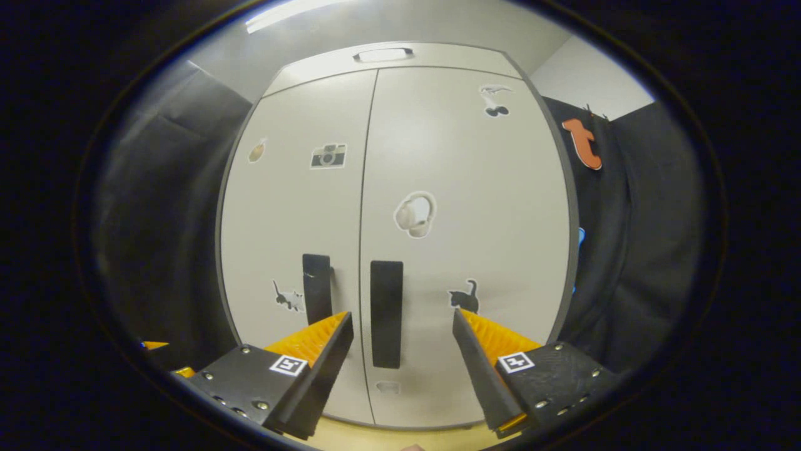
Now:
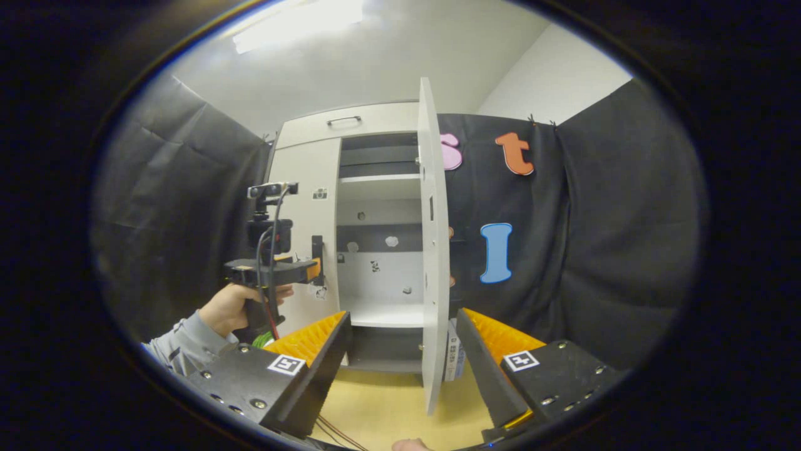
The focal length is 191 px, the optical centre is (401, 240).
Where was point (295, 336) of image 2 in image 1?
on the gripper
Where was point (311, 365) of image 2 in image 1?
on the gripper
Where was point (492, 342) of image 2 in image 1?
on the gripper
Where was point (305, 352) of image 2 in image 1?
on the gripper
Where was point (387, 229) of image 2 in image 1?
hidden
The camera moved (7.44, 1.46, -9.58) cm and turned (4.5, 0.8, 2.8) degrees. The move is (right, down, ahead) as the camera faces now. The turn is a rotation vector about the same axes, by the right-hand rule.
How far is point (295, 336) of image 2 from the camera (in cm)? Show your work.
Same point in image 1: it moves with the camera, so can't triangulate
Depth by eye ≈ 9.0 cm
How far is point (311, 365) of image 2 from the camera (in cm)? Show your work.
Same point in image 1: it moves with the camera, so can't triangulate
Depth by eye ≈ 6.3 cm
